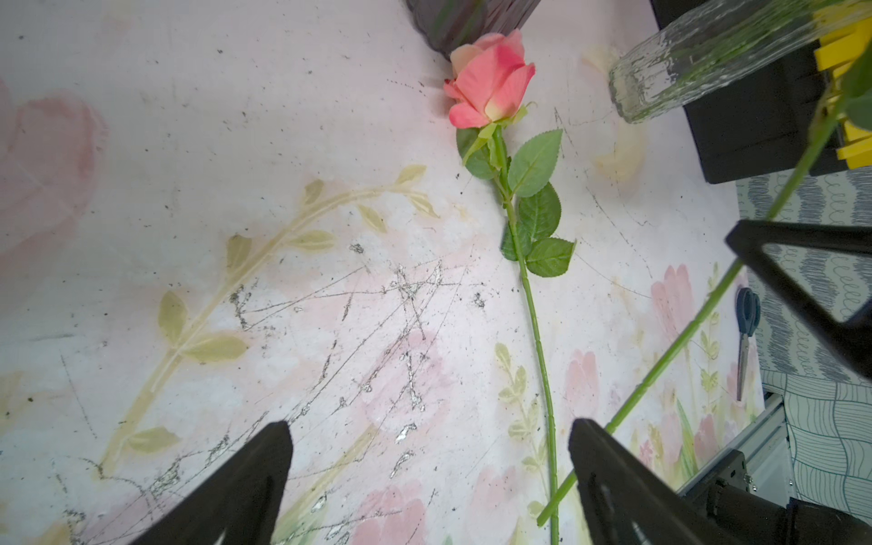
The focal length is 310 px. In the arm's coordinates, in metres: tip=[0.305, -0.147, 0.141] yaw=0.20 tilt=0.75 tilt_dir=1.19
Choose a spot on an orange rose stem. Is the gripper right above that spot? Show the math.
Orange rose stem: pixel (501, 178)
Spot straight below the gripper: (345, 370)
Offset right in the image ≈ 0.119 m
Offset up in the image ≈ 0.140 m
Image right, in the arm's axes = (cos(yaw), sin(yaw)) = (cos(0.20), sin(0.20)) = (0.980, 0.199)
Image up, in the arm's axes = (-sin(yaw), cos(yaw)) = (-0.199, 0.980)
Move = offset right × image right + offset up × image up = 0.119 × (0.980, 0.199) + 0.140 × (-0.199, 0.980) = (0.089, 0.161) m
New position = tip + move = (0.305, -0.147) + (0.089, 0.161) = (0.394, 0.014) m
Length of the move = √(0.089² + 0.161²) = 0.184 m
Lined up (within 0.02 m)? 0.184 ≥ 0.02, so no
